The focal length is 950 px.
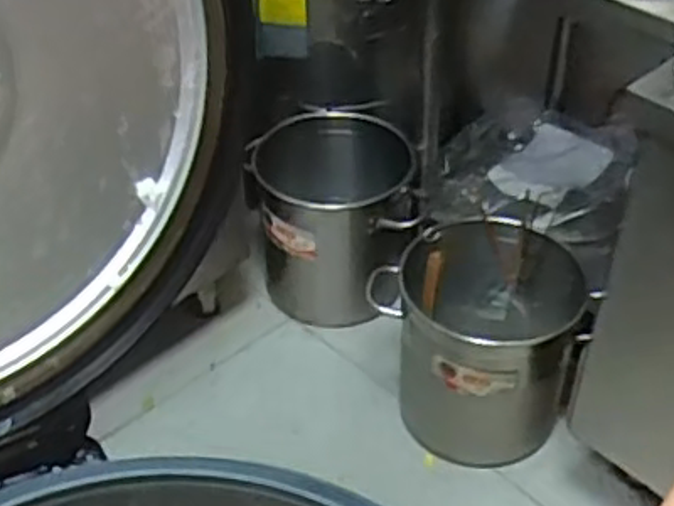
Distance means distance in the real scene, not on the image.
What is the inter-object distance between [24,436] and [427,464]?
46.68 inches

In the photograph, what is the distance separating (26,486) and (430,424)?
44.33 inches

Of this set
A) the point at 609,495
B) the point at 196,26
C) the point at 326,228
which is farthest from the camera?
the point at 326,228

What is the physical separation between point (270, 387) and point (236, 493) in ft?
4.180

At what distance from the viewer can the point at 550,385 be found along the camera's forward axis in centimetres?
157.8

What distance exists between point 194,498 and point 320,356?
4.232 feet

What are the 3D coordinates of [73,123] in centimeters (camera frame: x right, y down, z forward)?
(-15.2, -7.4, 54.9)

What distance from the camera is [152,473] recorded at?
0.585 metres

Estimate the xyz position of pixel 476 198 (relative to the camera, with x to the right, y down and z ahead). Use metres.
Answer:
(0.278, -0.110, 1.904)

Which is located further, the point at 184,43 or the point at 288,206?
the point at 288,206

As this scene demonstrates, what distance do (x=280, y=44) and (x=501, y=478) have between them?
3.059 feet

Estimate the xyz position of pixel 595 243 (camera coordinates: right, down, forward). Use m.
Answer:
(0.500, -0.018, 1.841)

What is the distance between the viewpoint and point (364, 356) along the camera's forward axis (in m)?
1.879

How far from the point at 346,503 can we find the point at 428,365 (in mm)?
987

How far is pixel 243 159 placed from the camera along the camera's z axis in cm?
187.0

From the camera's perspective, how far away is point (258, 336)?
191.2cm

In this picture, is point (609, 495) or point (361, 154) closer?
point (609, 495)

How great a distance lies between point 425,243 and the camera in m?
1.631

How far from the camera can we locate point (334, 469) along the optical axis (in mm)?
1755

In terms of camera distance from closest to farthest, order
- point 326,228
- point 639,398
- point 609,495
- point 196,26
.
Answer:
point 196,26 → point 639,398 → point 609,495 → point 326,228

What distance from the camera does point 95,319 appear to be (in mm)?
603

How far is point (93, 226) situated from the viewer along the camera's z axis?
0.582m
